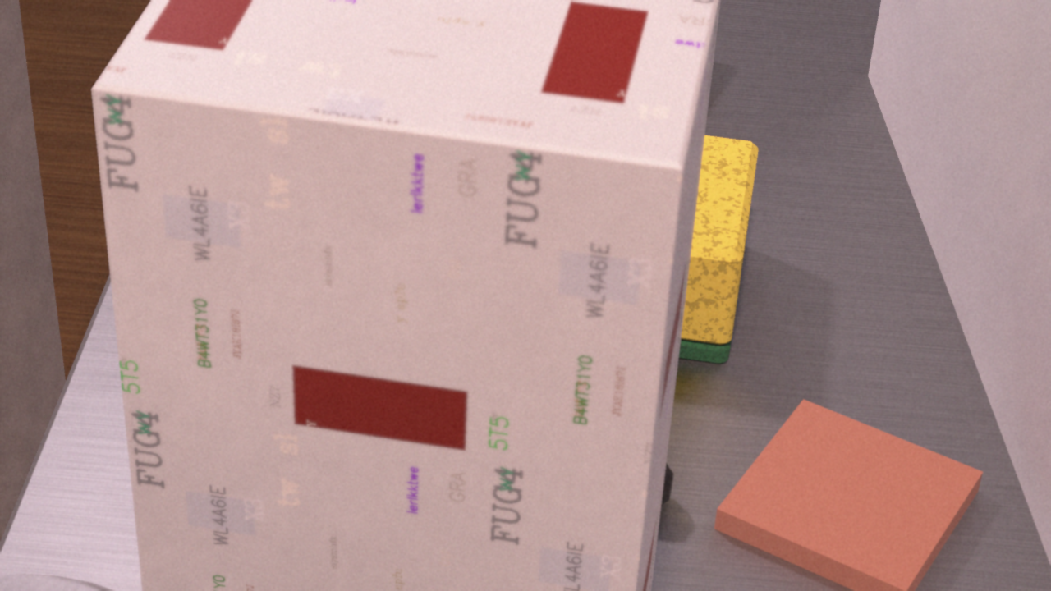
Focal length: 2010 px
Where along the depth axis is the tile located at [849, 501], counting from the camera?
50.9 cm

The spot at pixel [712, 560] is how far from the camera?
50.1 cm

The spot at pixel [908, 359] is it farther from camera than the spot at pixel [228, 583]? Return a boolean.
True

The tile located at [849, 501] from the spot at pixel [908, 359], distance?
7.2 cm

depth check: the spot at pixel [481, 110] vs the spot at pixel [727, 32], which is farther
The spot at pixel [727, 32]

